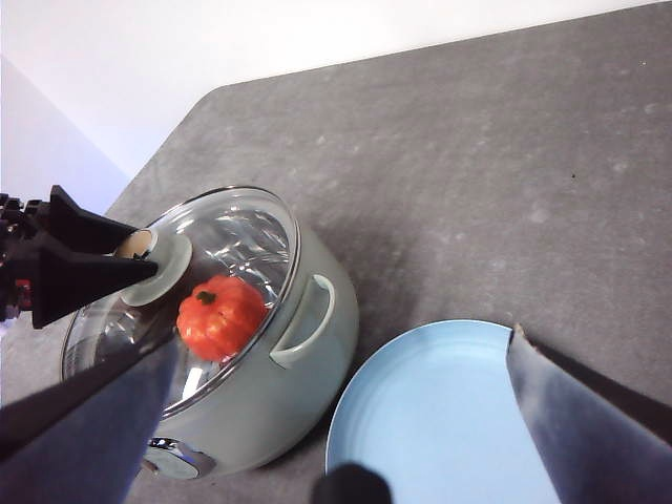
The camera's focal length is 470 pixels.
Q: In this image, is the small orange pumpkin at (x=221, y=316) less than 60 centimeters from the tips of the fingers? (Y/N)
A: Y
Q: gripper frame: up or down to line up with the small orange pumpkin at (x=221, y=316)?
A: down
